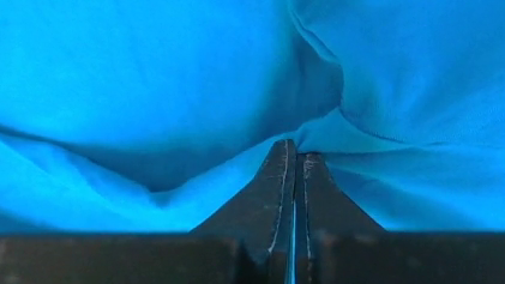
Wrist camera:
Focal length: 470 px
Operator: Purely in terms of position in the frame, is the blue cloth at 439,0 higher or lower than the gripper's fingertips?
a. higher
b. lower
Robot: a
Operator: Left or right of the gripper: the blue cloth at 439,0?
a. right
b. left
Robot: a
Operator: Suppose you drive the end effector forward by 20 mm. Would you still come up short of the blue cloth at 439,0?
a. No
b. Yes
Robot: b
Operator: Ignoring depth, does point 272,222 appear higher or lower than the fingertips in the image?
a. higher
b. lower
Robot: b
